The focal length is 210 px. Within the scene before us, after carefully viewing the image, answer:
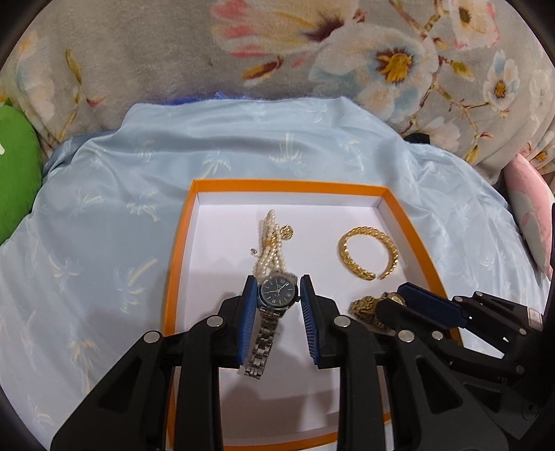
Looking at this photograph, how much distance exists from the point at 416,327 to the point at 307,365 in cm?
7.5

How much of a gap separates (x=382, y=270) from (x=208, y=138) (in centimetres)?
22.8

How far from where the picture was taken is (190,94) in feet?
0.803

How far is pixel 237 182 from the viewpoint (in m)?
0.190

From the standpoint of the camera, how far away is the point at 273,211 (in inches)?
7.50

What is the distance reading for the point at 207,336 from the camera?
0.069m

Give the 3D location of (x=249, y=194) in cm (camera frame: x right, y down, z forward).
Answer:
(-2.7, -3.0, 20.0)

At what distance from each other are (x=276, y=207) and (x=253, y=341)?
127 mm

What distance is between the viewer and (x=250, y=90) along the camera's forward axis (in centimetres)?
25.7

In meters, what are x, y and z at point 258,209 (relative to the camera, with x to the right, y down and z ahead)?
(-0.018, -0.015, 0.205)

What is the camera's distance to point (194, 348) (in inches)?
2.43

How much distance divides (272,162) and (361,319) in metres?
0.180

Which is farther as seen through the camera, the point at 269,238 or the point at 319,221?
the point at 319,221

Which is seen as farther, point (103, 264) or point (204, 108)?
point (204, 108)

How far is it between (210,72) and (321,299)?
29.4 centimetres

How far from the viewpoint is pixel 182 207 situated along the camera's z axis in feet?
0.643

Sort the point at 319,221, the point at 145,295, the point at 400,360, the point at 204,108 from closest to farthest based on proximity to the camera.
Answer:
the point at 400,360 → the point at 145,295 → the point at 319,221 → the point at 204,108

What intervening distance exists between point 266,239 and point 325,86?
0.248 m

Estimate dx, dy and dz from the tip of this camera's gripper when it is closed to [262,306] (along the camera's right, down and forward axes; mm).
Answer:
(-10, 18, 1)

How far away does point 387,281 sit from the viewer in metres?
0.171

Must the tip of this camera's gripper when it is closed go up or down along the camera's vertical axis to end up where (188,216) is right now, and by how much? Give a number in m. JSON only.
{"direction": "up", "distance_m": 0.042}

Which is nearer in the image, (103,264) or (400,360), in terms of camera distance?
(400,360)

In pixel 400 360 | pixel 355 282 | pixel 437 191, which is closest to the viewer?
pixel 400 360

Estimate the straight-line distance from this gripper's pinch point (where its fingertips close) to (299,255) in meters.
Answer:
0.053

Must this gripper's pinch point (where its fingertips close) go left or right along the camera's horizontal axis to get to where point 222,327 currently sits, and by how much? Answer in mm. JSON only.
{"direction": "left", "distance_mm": 21}

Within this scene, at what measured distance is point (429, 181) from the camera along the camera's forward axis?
0.259 metres

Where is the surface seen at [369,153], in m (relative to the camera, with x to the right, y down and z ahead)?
(0.121, -0.094, 0.250)
